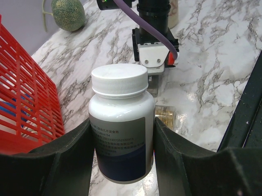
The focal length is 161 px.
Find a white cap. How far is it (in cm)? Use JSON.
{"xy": [119, 81], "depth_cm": 9.3}
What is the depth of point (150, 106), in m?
0.11
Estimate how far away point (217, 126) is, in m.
0.33
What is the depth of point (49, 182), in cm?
6.4
